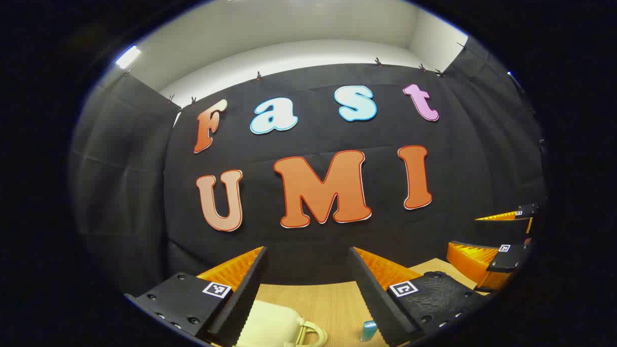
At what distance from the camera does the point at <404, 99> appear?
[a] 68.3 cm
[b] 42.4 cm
[a] 68.3 cm

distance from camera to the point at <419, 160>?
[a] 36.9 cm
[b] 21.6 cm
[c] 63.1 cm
[c] 63.1 cm

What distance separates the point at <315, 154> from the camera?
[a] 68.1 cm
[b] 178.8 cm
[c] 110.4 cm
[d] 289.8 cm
[a] 68.1 cm

